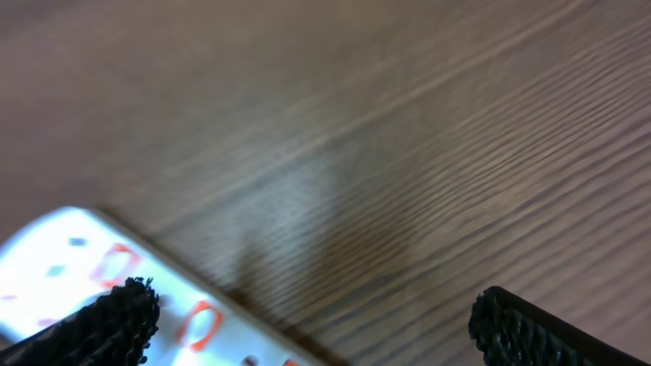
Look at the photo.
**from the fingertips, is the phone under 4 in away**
Nope

